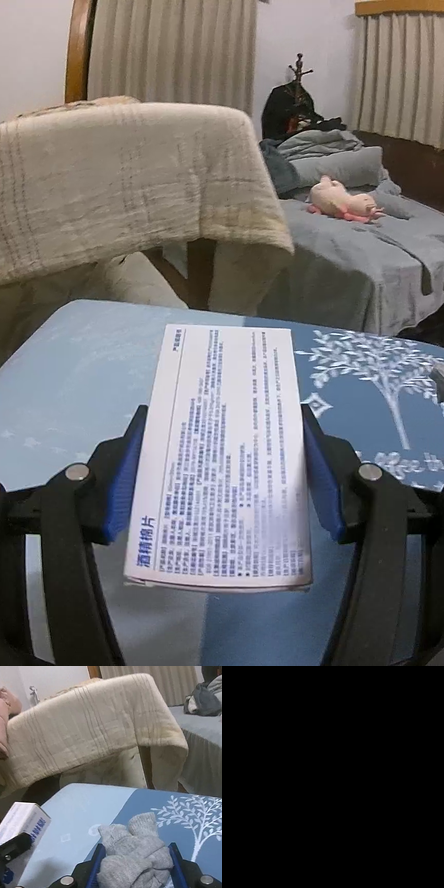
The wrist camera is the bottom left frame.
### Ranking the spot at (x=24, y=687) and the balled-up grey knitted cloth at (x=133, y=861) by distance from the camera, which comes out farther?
the spot at (x=24, y=687)

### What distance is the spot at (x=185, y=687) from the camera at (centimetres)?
about 231.1 cm

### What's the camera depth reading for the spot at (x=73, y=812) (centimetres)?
about 41.2 cm

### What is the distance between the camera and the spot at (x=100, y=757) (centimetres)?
about 63.3 cm

